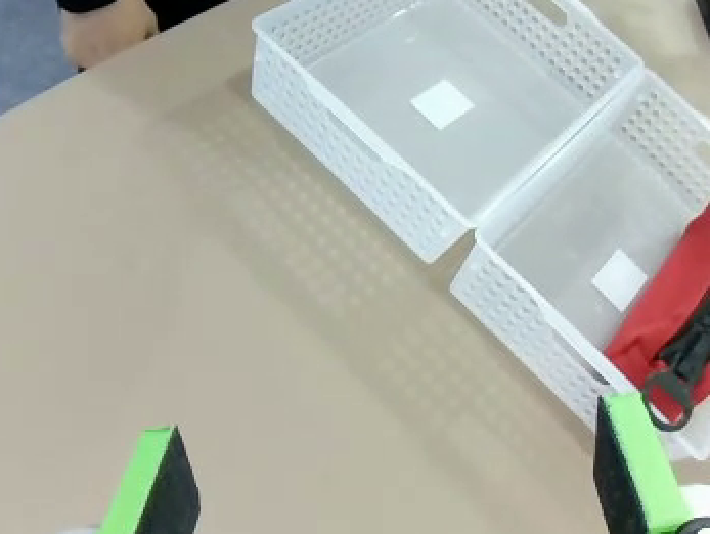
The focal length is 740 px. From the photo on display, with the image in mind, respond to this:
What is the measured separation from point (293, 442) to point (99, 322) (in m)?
0.141

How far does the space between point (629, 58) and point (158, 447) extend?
60.5 cm

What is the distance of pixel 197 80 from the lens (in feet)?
1.819

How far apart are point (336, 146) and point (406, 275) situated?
104mm

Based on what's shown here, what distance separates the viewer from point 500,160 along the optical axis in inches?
23.80

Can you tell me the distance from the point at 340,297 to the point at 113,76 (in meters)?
0.242

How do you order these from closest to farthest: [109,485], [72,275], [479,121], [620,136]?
1. [109,485]
2. [72,275]
3. [479,121]
4. [620,136]

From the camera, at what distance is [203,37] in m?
0.576

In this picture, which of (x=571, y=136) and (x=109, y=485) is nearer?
(x=109, y=485)

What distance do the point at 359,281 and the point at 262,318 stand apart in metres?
0.075

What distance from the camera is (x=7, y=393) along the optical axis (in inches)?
15.85

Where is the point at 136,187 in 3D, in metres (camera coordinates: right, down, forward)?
(-0.151, -0.054, 0.494)

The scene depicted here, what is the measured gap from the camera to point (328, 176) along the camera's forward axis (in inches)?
21.47

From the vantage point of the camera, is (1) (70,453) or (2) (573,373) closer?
(1) (70,453)

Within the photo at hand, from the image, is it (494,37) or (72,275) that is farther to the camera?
(494,37)

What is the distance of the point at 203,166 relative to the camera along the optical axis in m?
0.519

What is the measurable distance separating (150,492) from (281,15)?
1.506 ft

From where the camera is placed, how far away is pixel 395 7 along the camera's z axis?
25.21 inches

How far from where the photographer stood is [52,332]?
1.408 feet

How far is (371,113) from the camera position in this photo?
1.927 ft

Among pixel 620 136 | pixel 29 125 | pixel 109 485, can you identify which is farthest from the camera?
pixel 620 136

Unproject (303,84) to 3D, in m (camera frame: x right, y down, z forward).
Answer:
(-0.035, -0.125, 0.498)

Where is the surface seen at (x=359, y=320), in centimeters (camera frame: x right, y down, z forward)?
(0.3, 3.6, 49.8)
